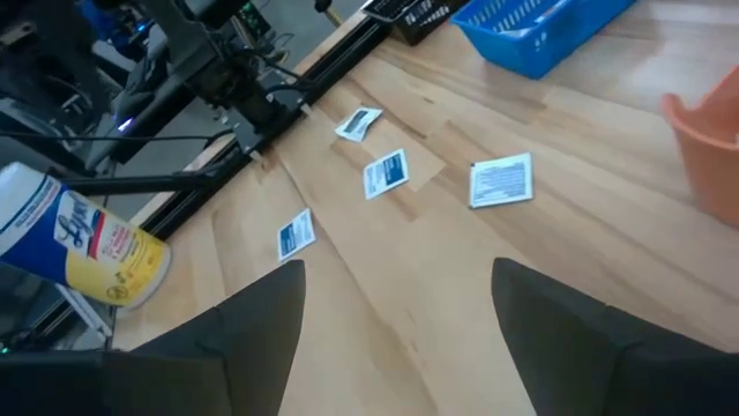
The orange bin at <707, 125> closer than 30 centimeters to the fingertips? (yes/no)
yes
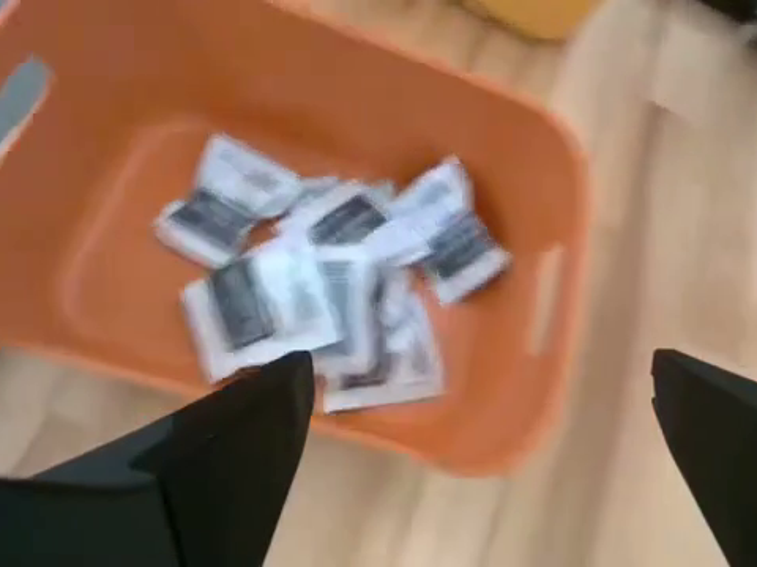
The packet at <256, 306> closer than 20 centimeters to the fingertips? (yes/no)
yes
